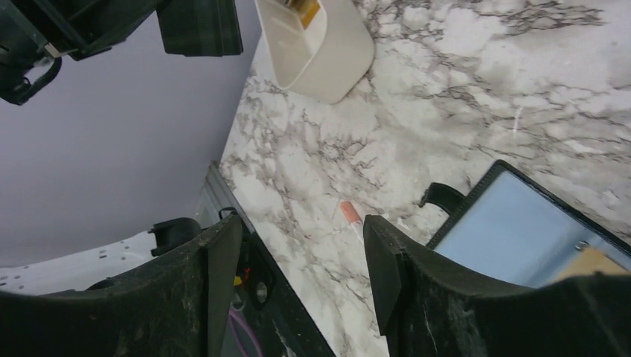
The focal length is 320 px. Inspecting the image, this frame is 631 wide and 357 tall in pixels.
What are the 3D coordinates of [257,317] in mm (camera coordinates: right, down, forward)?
(-96, 216, 508)

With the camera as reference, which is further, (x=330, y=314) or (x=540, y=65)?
(x=330, y=314)

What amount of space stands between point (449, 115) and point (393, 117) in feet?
0.21

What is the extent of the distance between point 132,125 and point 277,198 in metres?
0.36

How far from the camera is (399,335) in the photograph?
0.09 m

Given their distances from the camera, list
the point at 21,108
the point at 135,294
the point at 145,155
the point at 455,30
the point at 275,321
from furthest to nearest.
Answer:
1. the point at 145,155
2. the point at 21,108
3. the point at 275,321
4. the point at 455,30
5. the point at 135,294

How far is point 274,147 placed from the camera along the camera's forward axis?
535mm

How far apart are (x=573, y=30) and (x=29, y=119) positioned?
0.76 m

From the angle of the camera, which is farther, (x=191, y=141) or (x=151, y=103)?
(x=191, y=141)

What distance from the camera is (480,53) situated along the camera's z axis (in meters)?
0.28

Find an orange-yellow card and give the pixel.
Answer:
[306,8]

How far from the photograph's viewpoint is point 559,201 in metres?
0.21

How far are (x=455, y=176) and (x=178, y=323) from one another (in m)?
0.26

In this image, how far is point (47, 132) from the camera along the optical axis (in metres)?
0.57

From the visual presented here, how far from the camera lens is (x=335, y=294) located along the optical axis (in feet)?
1.24

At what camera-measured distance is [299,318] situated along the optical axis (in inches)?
16.74

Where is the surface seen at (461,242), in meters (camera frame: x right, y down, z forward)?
(0.115, 0.049, 0.256)

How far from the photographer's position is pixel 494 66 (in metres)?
0.26
